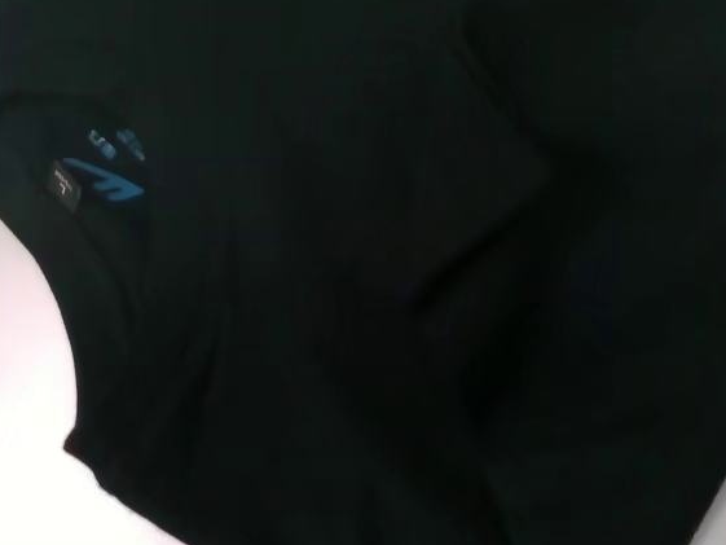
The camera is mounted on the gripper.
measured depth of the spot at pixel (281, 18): 28.1 cm.
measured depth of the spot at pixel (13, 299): 33.0 cm.
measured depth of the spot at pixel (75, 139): 32.1 cm.
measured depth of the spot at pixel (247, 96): 28.5 cm.
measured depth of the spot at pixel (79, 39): 32.6 cm.
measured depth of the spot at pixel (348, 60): 27.1 cm.
